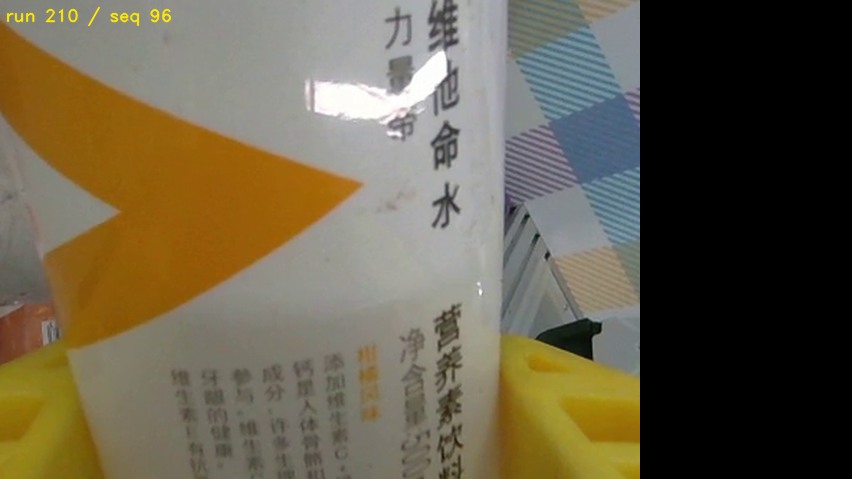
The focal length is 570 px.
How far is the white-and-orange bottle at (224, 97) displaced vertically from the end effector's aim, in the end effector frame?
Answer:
Jog 0.057 meters up.
